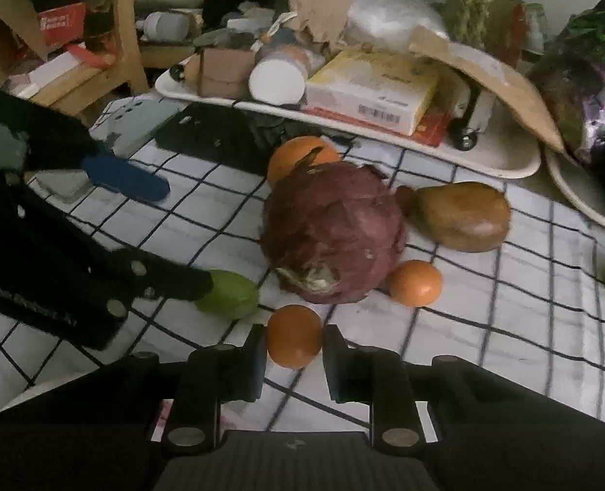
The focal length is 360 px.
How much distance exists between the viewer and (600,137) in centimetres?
24.5

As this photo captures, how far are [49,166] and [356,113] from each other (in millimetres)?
261

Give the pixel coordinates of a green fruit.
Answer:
(229, 293)

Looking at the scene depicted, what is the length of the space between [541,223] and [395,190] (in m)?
0.13

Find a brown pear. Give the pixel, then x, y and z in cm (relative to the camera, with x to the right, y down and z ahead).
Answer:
[462,214], at (10.2, -2.0, 21.6)

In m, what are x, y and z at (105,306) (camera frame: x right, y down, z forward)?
(-0.062, 0.019, 0.102)

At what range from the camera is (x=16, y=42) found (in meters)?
0.62

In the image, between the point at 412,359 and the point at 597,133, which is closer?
the point at 412,359

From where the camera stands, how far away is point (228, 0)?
2.170 ft

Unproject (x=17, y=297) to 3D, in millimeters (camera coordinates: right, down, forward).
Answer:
(-86, 16, 85)

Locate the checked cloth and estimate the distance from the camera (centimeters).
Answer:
(519,334), 19.2 centimeters

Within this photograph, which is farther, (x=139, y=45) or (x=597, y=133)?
(x=139, y=45)

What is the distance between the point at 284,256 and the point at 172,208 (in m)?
0.13

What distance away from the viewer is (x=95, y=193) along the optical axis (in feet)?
0.92

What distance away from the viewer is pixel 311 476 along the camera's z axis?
1.87 inches

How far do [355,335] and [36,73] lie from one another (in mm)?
738

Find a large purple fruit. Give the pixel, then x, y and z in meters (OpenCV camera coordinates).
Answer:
(333, 229), at (0.014, -0.007, 0.164)

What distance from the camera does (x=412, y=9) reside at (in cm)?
35.9

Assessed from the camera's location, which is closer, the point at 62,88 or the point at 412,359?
the point at 412,359

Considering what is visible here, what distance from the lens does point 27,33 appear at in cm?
48.0

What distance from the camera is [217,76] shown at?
0.33 meters
